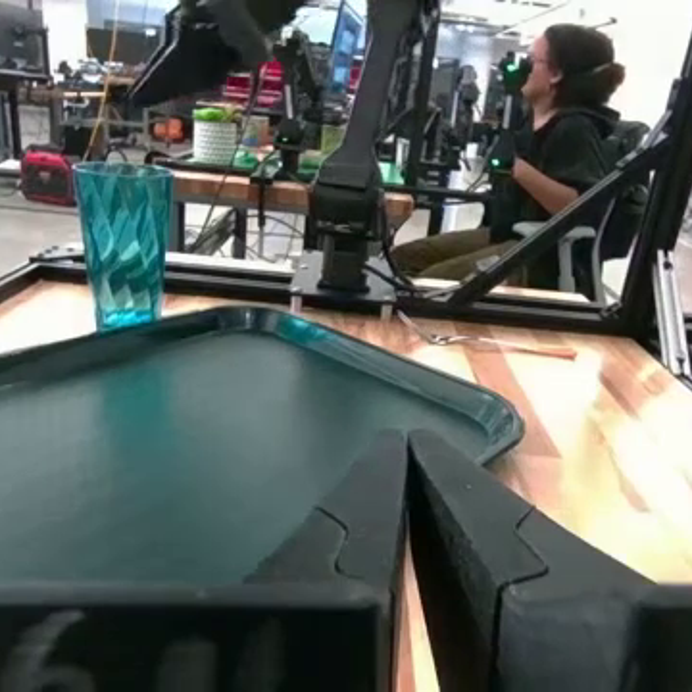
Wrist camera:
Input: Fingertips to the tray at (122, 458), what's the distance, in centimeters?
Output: 35.0 cm.
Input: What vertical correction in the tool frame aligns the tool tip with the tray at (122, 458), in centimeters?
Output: Down: 15.3 cm.
